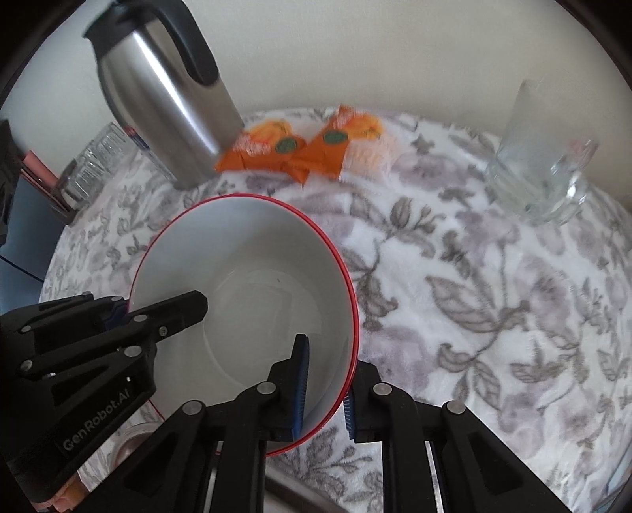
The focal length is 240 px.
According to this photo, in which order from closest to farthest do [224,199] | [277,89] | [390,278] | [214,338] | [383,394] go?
[383,394], [224,199], [214,338], [390,278], [277,89]

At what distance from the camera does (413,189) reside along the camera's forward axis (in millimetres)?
190

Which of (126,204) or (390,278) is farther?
(126,204)

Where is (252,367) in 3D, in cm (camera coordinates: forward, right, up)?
(13.7, -4.1, -5.5)

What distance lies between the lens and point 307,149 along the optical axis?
0.19 m

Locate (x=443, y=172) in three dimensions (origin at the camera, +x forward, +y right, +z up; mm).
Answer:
(196, 118, 101)

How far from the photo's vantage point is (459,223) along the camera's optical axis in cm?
17.2

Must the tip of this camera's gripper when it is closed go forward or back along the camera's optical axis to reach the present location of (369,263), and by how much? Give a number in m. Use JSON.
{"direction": "forward", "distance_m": 0.044}

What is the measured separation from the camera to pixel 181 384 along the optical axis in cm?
11.3

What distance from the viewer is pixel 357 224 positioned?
18.2cm

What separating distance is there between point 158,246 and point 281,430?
4.00 inches

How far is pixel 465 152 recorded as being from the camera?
202mm

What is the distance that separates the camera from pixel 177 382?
0.364 ft

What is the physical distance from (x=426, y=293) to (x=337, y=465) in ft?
0.45

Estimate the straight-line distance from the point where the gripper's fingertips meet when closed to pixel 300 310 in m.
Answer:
0.02

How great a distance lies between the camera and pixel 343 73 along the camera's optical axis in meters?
0.23

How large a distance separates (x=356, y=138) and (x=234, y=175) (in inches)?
5.69

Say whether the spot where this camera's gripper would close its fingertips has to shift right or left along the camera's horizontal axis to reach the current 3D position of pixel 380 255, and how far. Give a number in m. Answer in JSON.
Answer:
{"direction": "right", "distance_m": 0.042}

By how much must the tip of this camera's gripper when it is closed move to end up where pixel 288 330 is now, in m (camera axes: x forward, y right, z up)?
(0.012, -0.020, 0.006)

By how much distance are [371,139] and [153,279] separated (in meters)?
0.19

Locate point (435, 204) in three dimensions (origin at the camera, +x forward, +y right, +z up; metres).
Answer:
(0.182, 0.097, 0.063)

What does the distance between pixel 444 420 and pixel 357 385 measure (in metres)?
0.03

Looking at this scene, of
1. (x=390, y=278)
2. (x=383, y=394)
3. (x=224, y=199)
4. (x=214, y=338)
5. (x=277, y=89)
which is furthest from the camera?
(x=277, y=89)

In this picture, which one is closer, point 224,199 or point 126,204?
point 224,199

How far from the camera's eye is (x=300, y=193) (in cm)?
20.8

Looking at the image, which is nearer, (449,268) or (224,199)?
(224,199)

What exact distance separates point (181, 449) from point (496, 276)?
209 mm
